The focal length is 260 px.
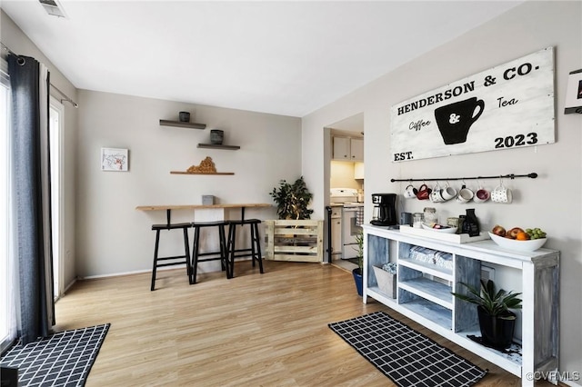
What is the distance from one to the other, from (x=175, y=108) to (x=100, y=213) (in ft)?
5.73

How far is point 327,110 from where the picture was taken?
3.97 m

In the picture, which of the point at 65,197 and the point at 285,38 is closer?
the point at 285,38

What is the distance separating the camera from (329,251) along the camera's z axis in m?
4.20

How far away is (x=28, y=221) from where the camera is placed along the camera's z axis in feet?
6.34

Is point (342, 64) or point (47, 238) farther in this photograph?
point (342, 64)

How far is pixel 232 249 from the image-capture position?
352cm

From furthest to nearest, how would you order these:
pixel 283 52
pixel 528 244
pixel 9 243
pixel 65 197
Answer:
1. pixel 65 197
2. pixel 283 52
3. pixel 9 243
4. pixel 528 244

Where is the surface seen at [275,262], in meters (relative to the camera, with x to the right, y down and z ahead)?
(-0.24, 1.11, 4.20)

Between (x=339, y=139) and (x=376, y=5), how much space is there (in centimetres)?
281

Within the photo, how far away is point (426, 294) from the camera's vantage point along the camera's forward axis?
214 cm

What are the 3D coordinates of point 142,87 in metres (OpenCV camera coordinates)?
(-1.88, -1.34, 3.33)

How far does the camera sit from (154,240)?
3756 mm

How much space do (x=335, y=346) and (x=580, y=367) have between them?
145cm

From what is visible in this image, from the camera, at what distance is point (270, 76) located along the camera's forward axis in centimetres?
299

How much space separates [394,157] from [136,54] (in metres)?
2.72

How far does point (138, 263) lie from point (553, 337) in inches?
169

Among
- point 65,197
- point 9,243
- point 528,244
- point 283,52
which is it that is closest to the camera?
point 528,244

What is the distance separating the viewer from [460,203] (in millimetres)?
2191

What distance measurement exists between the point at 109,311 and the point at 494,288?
10.8 feet

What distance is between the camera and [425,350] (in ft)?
6.29

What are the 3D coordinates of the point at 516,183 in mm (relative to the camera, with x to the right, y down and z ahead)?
(1572, -67, 1843)

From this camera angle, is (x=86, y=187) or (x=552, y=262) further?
(x=86, y=187)
